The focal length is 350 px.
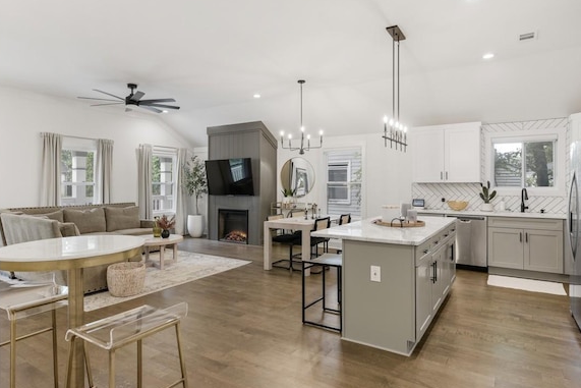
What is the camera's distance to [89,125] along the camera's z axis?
7.34 meters

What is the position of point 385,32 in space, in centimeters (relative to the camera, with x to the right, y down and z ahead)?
(105, -179, 378)

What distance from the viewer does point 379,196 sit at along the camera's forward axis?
6.96 metres

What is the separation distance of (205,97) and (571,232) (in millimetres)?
6086

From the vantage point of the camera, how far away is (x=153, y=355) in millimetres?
2863

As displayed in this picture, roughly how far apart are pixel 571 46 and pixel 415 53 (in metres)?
1.81

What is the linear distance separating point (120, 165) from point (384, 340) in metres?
7.07

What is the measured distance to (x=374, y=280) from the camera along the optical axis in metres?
2.96

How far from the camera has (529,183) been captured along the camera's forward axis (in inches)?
225

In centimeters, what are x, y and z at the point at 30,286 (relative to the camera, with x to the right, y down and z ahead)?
(-172, 61, 232)

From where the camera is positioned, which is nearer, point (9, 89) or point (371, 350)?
point (371, 350)

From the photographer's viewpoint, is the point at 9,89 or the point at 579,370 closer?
the point at 579,370

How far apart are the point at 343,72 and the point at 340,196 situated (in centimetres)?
305

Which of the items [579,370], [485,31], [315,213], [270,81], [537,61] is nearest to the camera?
[579,370]

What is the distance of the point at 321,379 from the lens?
251 centimetres

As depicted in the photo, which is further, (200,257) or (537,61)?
(200,257)

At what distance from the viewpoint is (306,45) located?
419cm

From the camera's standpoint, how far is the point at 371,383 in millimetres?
2445

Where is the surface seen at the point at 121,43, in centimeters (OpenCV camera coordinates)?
(-205, -183, 419)

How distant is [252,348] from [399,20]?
3.45 meters

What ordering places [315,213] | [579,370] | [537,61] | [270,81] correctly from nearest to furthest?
[579,370]
[537,61]
[270,81]
[315,213]

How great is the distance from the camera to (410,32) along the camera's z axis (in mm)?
3771

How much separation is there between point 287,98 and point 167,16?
340 cm
